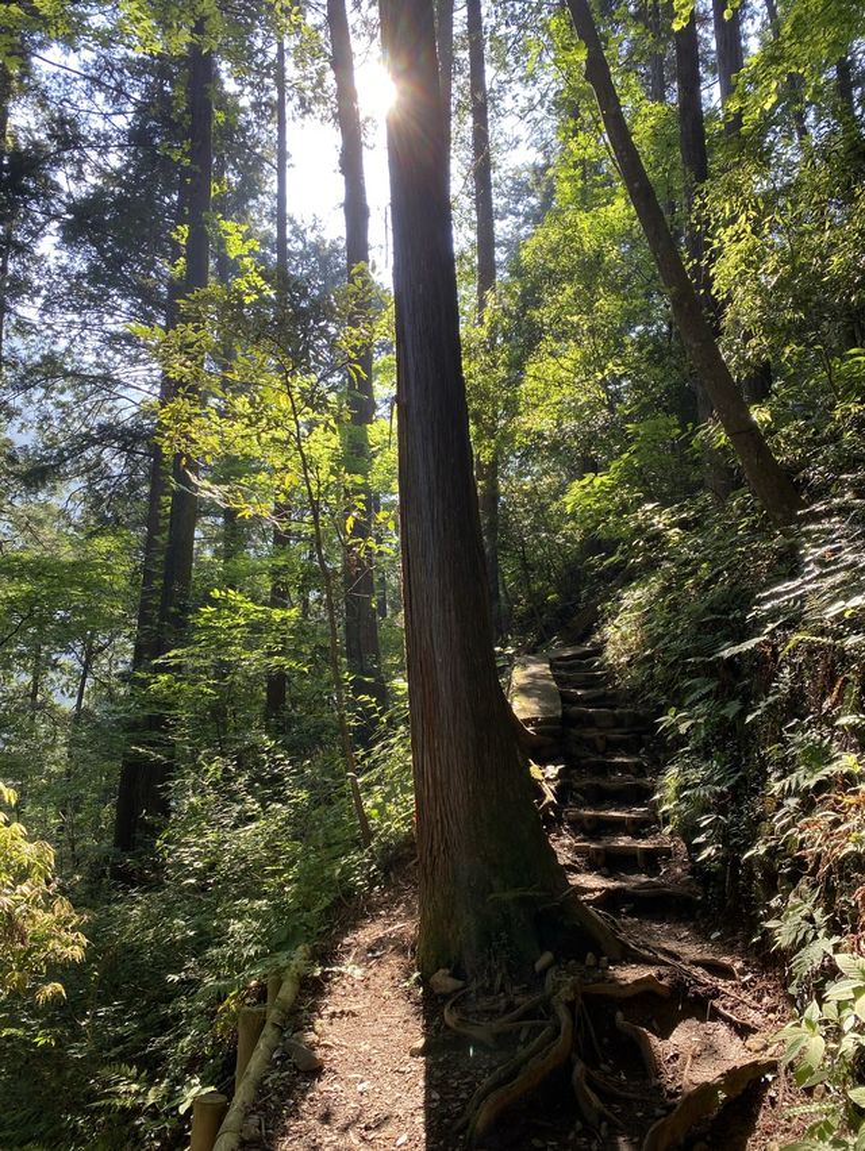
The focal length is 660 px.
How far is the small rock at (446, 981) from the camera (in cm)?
335.4
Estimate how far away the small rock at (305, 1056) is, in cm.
315.8
